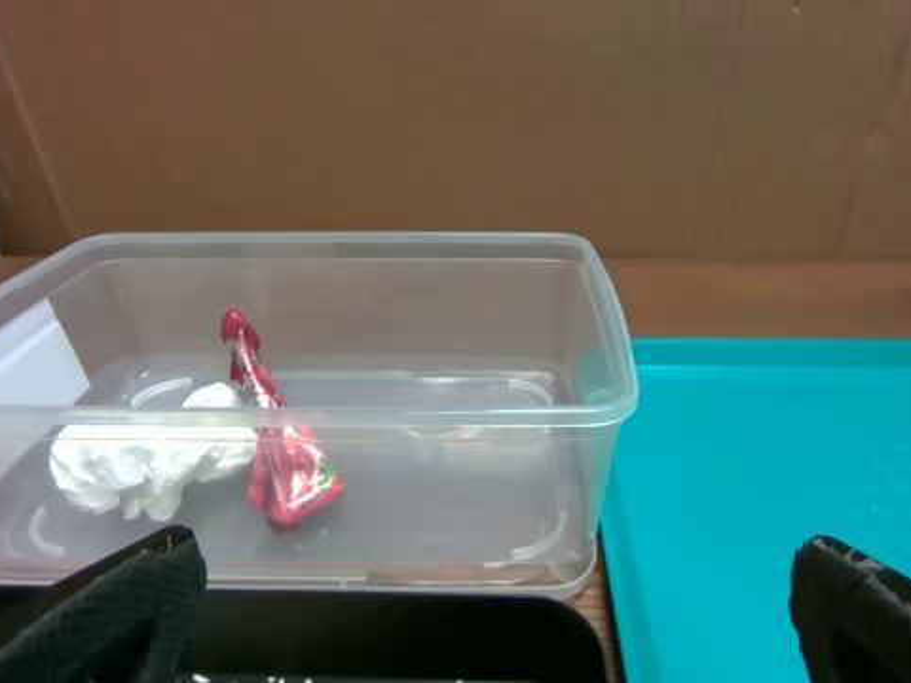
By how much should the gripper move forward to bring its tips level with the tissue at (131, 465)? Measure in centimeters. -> 15.8 centimeters ahead.
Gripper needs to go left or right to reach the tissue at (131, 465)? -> My answer: left.
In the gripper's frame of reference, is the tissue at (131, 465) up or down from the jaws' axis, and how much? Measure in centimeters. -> The gripper should go 10.3 centimeters down.
